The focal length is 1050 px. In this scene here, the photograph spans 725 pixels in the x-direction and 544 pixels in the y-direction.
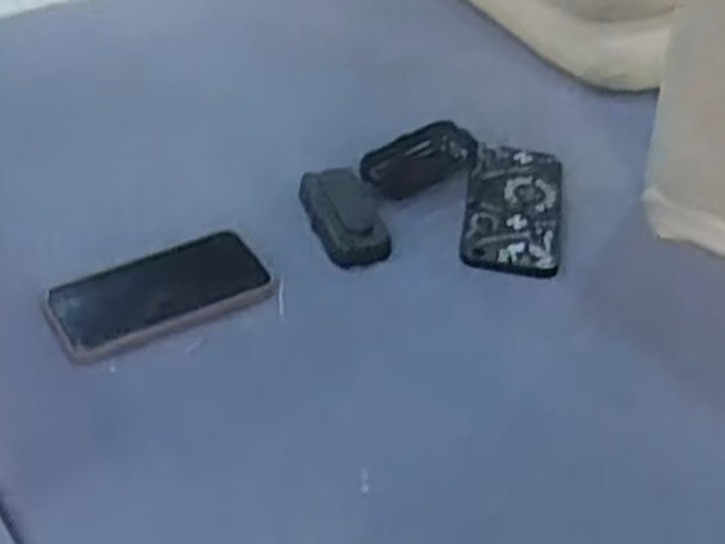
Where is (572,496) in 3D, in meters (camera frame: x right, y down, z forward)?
(0.132, 0.141, 0.659)

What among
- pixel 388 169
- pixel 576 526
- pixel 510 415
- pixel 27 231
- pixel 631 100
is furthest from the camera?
pixel 631 100

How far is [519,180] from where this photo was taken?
942 millimetres

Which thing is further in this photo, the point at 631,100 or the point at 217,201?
the point at 631,100

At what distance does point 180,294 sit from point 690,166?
0.401m

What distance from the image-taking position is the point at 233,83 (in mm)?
990

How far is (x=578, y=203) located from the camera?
0.946m

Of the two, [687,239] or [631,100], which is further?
[631,100]

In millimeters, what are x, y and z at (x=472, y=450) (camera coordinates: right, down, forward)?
(72, 117, 686)

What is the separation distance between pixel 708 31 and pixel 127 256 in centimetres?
46.3

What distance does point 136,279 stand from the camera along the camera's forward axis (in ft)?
2.647

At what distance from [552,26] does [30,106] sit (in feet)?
1.789

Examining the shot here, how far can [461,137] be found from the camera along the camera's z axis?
968mm

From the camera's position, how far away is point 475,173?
0.944 m

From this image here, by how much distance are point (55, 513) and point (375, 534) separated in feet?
0.659

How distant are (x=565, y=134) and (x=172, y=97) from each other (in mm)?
384

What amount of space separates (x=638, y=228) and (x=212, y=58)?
1.432ft

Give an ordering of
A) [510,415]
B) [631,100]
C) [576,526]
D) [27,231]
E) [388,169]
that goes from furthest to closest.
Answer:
[631,100] > [388,169] > [27,231] > [510,415] > [576,526]

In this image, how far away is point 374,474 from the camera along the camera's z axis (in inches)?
26.73

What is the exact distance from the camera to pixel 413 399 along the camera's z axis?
724 mm

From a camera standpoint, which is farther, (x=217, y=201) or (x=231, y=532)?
(x=217, y=201)

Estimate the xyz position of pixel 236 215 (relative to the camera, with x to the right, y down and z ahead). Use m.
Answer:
(-0.104, -0.047, 0.871)

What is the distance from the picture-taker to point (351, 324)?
0.786m
